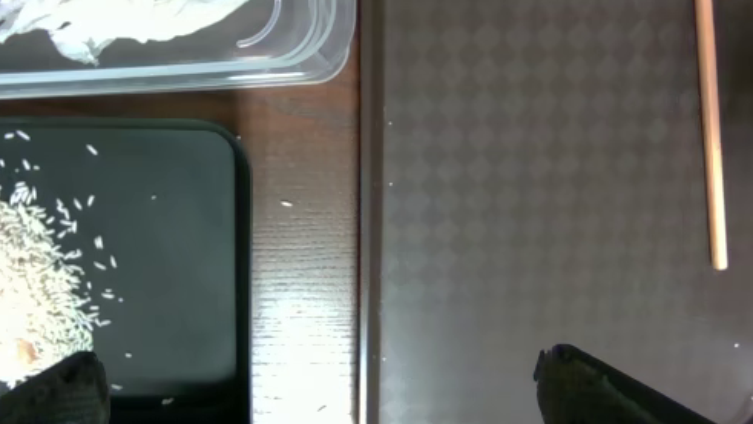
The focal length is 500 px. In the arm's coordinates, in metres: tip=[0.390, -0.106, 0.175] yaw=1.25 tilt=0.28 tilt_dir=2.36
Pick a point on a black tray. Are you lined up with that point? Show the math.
Black tray: pixel (166, 177)
Spot straight below the gripper: (274, 192)
Offset right in the image ≈ -0.057 m
Offset up in the image ≈ 0.010 m
Image right, in the arm's axes = (cos(yaw), sin(yaw)) = (cos(1.25), sin(1.25)) = (0.315, 0.949)
Image up, in the arm's axes = (-sin(yaw), cos(yaw)) = (-0.949, 0.315)
Move = offset right × image right + offset up × image up = -0.057 × (0.315, 0.949) + 0.010 × (-0.949, 0.315) = (-0.027, -0.051) m
Goal = tip + move = (0.390, -0.106) + (-0.027, -0.051) = (0.363, -0.157) m
Length of the move = √((-0.027)² + (-0.051)²) = 0.058 m
Lined up (within 0.02 m)? 0.058 ≥ 0.02, so no
